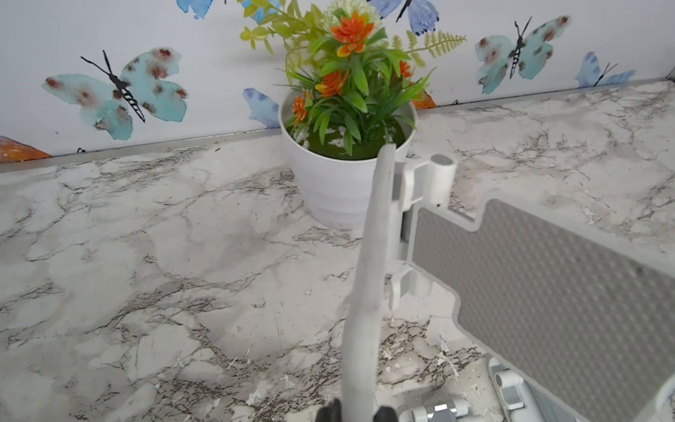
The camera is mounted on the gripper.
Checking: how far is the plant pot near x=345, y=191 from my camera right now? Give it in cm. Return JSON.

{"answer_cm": 31.8}

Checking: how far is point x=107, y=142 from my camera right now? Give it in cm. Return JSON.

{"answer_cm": 47.0}

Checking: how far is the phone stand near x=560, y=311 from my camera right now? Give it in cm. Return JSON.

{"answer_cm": 8.3}

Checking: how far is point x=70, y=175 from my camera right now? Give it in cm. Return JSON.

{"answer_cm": 42.2}

